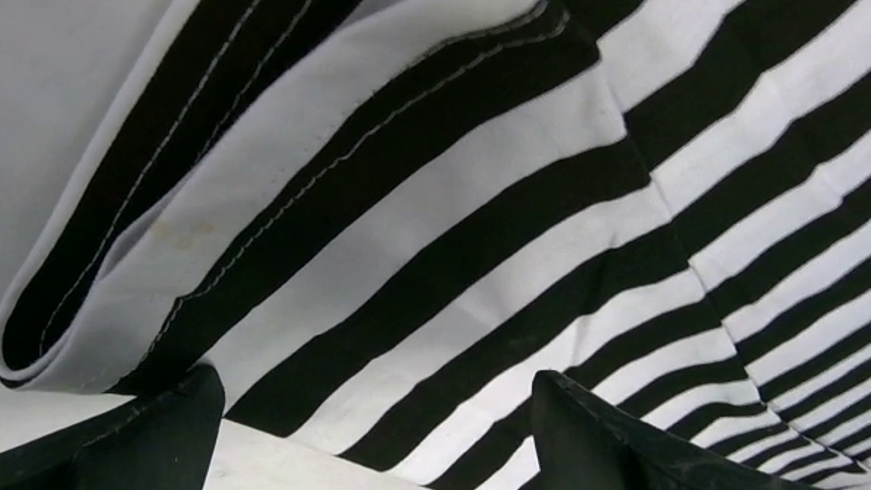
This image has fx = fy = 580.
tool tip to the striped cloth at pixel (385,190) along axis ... 19 millimetres
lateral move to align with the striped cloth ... Right: 4 millimetres
